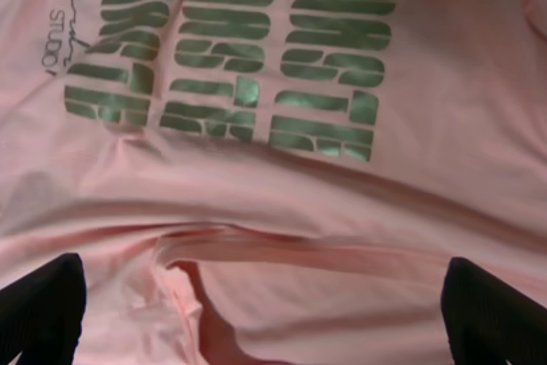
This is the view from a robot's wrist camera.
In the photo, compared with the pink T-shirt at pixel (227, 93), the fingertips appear lower.
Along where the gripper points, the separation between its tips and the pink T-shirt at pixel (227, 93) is 19.3 centimetres.
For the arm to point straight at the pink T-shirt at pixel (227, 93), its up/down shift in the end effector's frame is 2.1 centimetres down.
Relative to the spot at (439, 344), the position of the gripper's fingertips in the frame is higher.
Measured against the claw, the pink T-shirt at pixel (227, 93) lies left.
